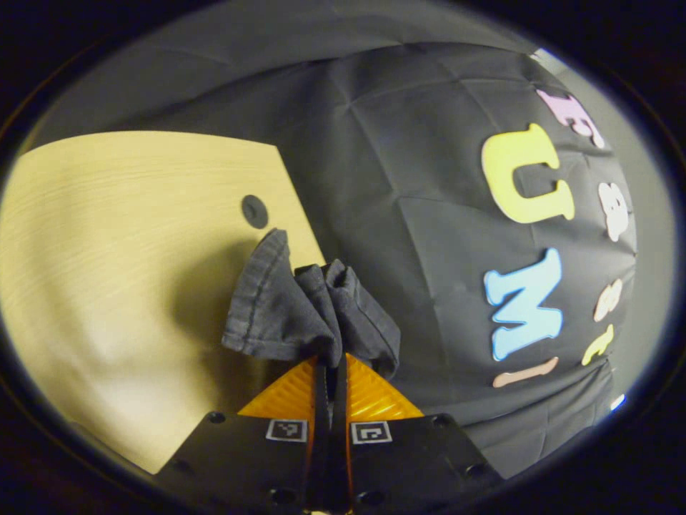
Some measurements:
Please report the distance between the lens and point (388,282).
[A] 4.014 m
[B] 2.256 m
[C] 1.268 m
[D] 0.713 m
D
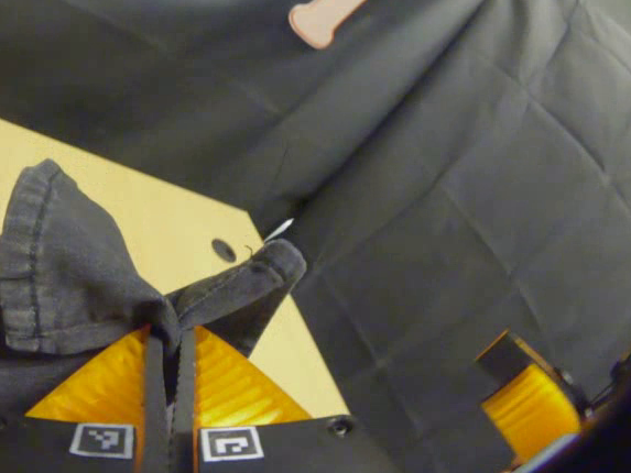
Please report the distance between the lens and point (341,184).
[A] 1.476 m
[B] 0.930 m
B
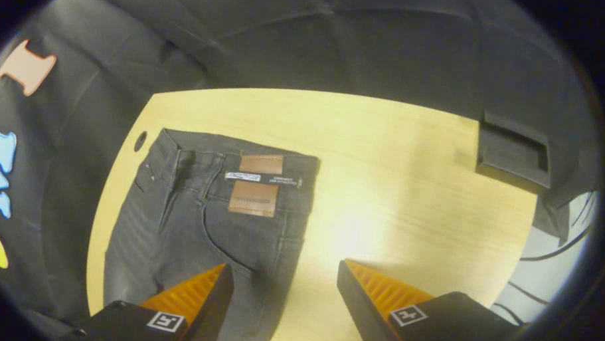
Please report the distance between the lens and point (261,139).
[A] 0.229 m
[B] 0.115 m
A
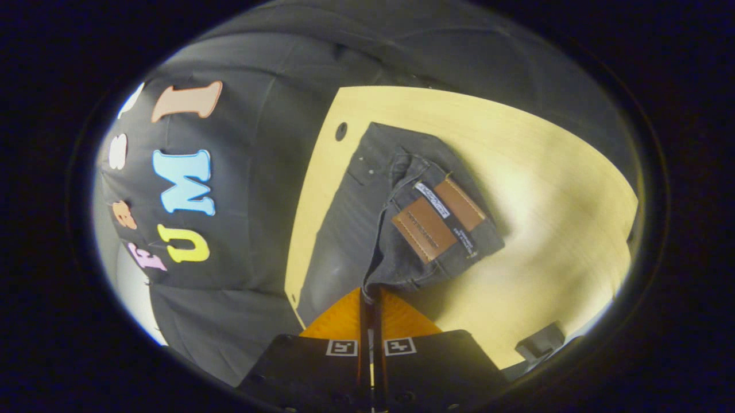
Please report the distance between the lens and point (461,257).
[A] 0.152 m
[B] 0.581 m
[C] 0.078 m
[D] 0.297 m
A
